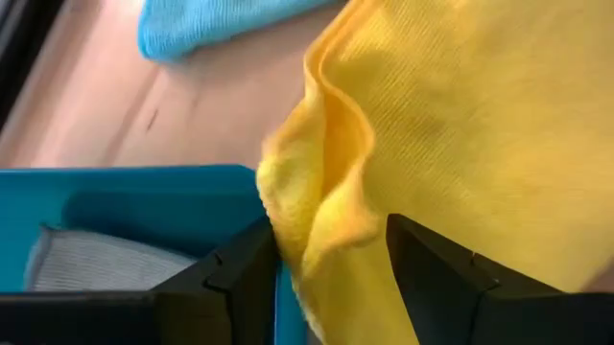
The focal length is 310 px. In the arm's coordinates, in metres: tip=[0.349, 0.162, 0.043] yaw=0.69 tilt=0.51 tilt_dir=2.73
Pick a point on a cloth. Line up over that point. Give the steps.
Cloth: pixel (446, 129)
Going straight down, the gripper lands at: (338, 229)
Gap right in the image ≈ 0.045 m
Gap up in the image ≈ 0.043 m
Image right, in the arm's axes = (cos(yaw), sin(yaw)) = (cos(0.69), sin(0.69)) = (0.771, 0.637)
Image up, in the arm's axes = (-sin(yaw), cos(yaw)) = (-0.637, 0.771)
Move = gap right · image right + gap up · image up = 0.045 · (0.771, 0.637) + 0.043 · (-0.637, 0.771) = (0.007, 0.062) m
Goal = tip + move = (0.349, 0.162) + (0.007, 0.062) = (0.356, 0.224) m
Distance to move = √(0.007² + 0.062²) = 0.062 m
Lined up before the move (within 0.02 m)? 0.062 ≥ 0.02, so no
